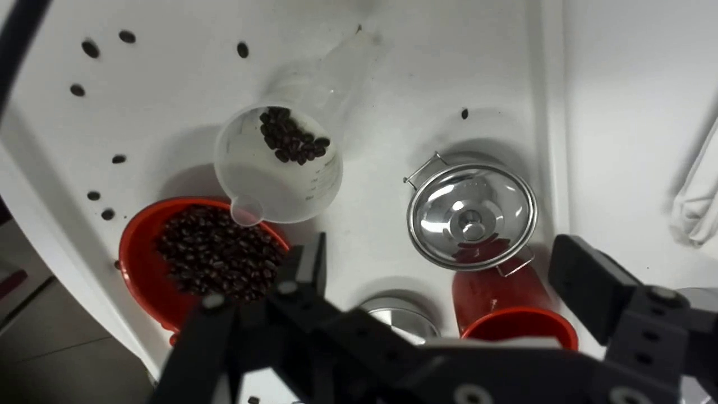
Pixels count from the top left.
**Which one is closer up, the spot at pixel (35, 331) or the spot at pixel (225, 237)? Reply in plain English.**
Looks like the spot at pixel (225, 237).

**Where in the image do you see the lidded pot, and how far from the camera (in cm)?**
(472, 216), 32cm

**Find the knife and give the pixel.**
I don't see any knife in this image.

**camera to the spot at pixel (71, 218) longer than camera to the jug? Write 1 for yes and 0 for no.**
1

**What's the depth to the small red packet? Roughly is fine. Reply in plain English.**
There isn't a small red packet in this view.

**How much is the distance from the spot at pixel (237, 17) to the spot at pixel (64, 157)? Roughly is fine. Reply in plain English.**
Around 21cm.

